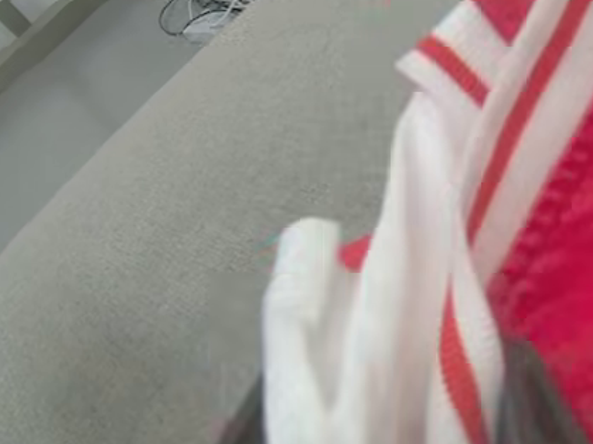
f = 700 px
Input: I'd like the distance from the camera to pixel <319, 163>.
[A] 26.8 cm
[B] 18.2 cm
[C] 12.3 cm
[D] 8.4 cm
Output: [A]
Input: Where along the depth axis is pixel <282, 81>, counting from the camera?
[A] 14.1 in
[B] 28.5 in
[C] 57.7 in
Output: [A]
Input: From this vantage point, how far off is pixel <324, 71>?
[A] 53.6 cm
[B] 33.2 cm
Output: [B]
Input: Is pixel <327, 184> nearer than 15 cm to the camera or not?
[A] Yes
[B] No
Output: [B]
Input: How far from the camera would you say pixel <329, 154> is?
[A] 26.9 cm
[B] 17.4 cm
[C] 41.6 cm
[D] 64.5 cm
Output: [A]
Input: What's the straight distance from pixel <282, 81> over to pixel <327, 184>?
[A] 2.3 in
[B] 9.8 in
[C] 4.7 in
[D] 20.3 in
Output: [C]
